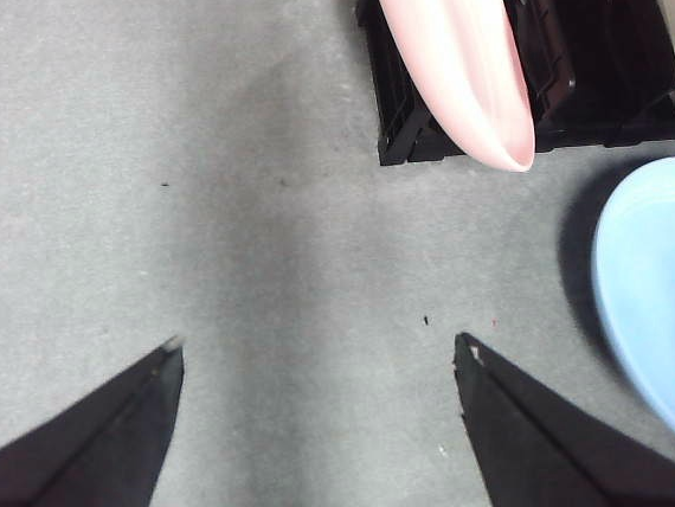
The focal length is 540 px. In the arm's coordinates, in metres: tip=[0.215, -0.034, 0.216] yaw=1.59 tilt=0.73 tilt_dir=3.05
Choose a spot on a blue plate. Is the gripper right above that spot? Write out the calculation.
Blue plate: at (641, 249)
Spot straight below the gripper: (290, 400)
Gap right in the picture ≈ 0.226 m
Gap up in the picture ≈ 0.093 m
Picture right, in the arm's axes = (cos(yaw), sin(yaw)) = (cos(1.59), sin(1.59)) = (-0.019, 1.000)
Picture up, in the arm's axes = (-sin(yaw), cos(yaw)) = (-1.000, -0.019)
Move = gap right × picture right + gap up × picture up = 0.226 × (-0.019, 1.000) + 0.093 × (-1.000, -0.019) = (-0.097, 0.224) m
Target = tip + move = (0.215, -0.034) + (-0.097, 0.224) = (0.118, 0.190) m
Distance to move = √((-0.097)² + 0.224²) = 0.244 m
Lined up (within 0.02 m)? 0.244 ≥ 0.02, so no
